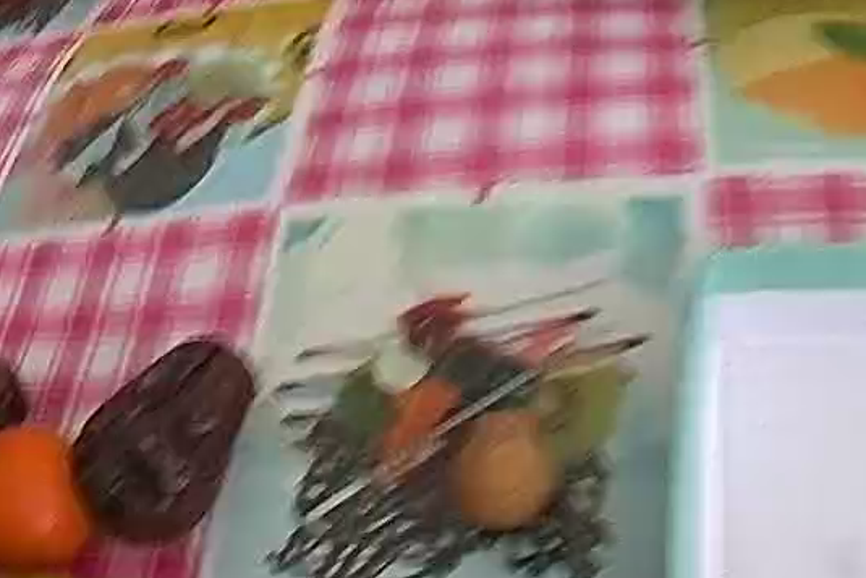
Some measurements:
Which direction, right or left, would you tug the dark wrinkled fruit at <151, 455> to get it nearer the middle of the image?
A) right
B) left
Answer:
A
Would a gripper starting at the left edge of the image have more or less risk of hitting the dark wrinkled fruit at <151, 455> than one at the right edge?
A) less
B) more
Answer:
B
